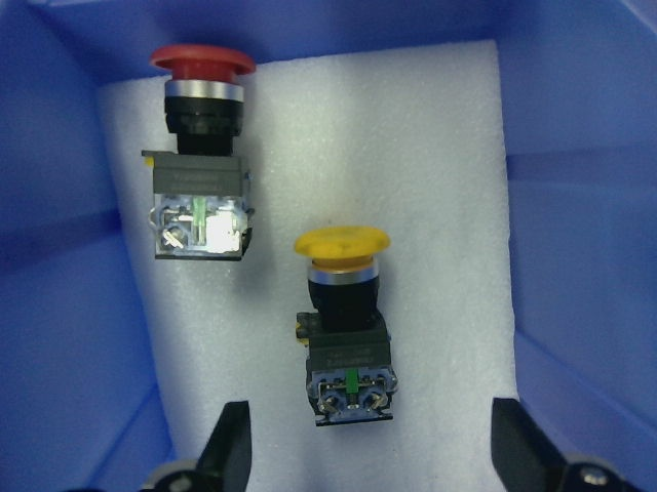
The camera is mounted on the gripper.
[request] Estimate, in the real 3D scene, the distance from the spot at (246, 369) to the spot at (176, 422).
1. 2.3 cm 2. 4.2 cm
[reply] 2
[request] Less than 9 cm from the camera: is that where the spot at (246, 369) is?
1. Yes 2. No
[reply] 2
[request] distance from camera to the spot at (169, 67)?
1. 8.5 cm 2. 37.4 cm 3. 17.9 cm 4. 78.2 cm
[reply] 3
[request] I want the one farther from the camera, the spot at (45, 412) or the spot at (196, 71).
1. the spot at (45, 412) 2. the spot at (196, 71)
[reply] 2
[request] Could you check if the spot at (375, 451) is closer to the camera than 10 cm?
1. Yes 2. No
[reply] 2
